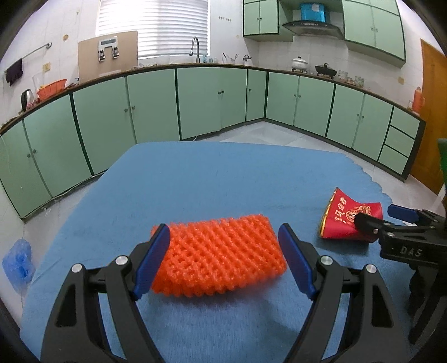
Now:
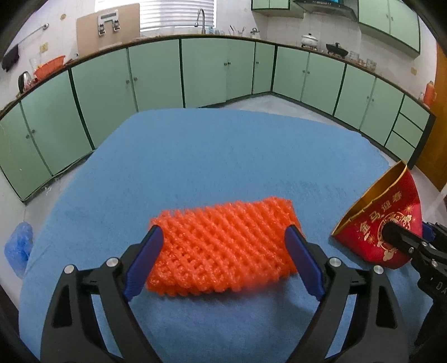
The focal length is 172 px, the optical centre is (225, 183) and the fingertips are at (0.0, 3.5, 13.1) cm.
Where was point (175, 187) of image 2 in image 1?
[170, 209]
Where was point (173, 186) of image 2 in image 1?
[168, 208]
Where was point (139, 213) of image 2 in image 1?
[139, 231]
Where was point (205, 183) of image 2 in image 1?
[196, 206]
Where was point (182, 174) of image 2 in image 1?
[177, 199]
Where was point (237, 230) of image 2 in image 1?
[222, 240]
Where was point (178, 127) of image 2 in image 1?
[174, 158]
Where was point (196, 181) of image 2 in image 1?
[188, 205]
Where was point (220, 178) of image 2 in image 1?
[208, 201]
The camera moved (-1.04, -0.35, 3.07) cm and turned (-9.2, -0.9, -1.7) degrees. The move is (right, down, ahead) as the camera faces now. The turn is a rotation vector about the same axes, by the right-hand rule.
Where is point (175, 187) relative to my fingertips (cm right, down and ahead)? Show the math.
In image 1: (170, 209)
Lens distortion: small
Without the rotation = (170, 209) rotated by (9.2, 0.9, 1.7) degrees = (173, 180)
Disparity in y = 180 − 187 = -7 px, too small to triangulate
Depth ≈ 18.5 cm
Right of the camera = (x − centre x) × depth / focal length = (175 − 225) × 18.5 / 172 = -5.4 cm
Down from the camera = (y − centre y) × depth / focal length = (187 − 183) × 18.5 / 172 = 0.4 cm
Offset = (right, down, depth) − fingertips = (-5.4, 0.4, 18.5) − (0.0, 3.5, 13.1) = (-5.4, -3.1, 5.4) cm
Would the fingertips close on that exact spot? no
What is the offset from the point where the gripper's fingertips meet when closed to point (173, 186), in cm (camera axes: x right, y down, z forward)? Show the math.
In image 1: (168, 208)
Lens distortion: small
Without the rotation = (168, 208) rotated by (9.2, 0.9, 1.7) degrees = (171, 179)
Disparity in y = 179 − 186 = -7 px, too small to triangulate
Depth ≈ 18.6 cm
Right of the camera ≈ -5.8 cm
Down from the camera ≈ 0.3 cm
Offset = (right, down, depth) − fingertips = (-5.8, 0.3, 18.6) − (0.0, 3.5, 13.1) = (-5.8, -3.2, 5.5) cm
Would the fingertips close on that exact spot? no
